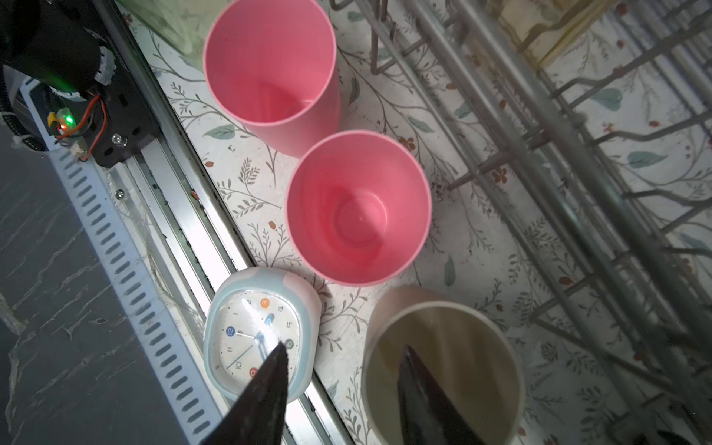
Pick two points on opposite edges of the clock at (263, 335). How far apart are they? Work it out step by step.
True size ≈ 9.3 cm
Opposite edges: (204, 328), (316, 342)
Size in the image = √((316 - 204)² + (342 - 328)²) = 113 px
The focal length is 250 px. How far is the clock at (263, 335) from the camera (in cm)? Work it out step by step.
Depth = focal length × true size / size in the image = 250 × 9.3 / 113 = 20.6 cm
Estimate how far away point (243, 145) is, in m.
0.251
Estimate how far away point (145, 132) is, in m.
0.253
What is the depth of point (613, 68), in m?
0.226
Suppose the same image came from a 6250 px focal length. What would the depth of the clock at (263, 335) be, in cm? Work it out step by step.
Depth = focal length × true size / size in the image = 6250 × 9.3 / 113 = 514.4 cm
